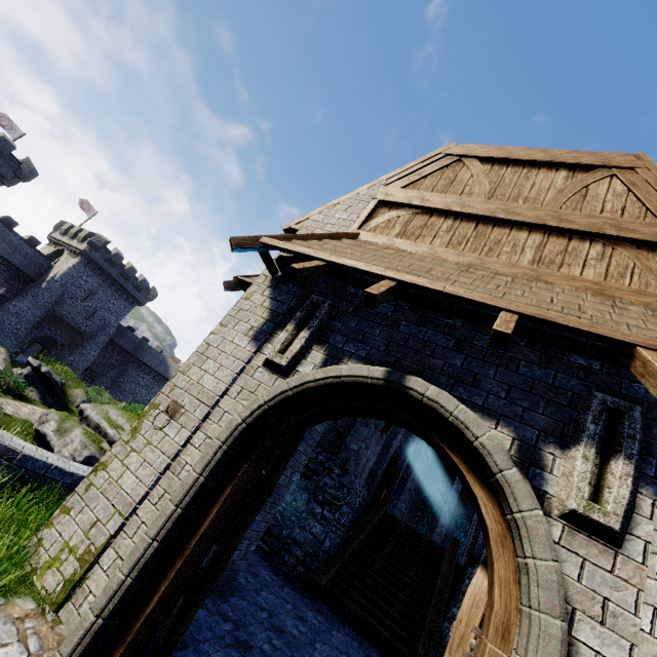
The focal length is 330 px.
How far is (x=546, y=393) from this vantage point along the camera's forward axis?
3529 mm

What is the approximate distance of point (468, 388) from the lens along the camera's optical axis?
12.3 feet

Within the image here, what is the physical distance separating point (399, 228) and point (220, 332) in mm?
3450

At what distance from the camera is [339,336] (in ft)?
15.1

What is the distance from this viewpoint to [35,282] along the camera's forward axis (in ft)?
131

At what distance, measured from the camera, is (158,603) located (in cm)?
336

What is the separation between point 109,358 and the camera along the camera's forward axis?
4953cm

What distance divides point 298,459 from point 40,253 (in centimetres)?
5256

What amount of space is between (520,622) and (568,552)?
69 centimetres

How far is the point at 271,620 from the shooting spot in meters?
6.36

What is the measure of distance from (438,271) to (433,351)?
1047 millimetres

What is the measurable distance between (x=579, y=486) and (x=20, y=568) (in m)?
5.88

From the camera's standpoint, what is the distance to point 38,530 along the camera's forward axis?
4.29 m

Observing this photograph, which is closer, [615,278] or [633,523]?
[633,523]

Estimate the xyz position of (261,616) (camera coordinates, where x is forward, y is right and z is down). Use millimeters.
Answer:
(6250, -1279, 5479)

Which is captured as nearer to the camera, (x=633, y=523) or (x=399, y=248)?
(x=633, y=523)

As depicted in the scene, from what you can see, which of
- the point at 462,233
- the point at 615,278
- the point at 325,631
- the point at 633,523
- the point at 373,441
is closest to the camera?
the point at 633,523

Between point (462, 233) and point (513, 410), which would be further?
point (462, 233)

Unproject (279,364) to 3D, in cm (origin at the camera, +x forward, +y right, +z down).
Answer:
(441, -66, 49)

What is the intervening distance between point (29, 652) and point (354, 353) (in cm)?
418

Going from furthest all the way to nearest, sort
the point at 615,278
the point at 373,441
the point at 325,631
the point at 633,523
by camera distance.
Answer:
the point at 373,441 > the point at 325,631 > the point at 615,278 > the point at 633,523

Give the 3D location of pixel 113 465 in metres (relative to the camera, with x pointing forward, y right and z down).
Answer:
(4.20, -2.75, 1.75)

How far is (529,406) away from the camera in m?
3.50
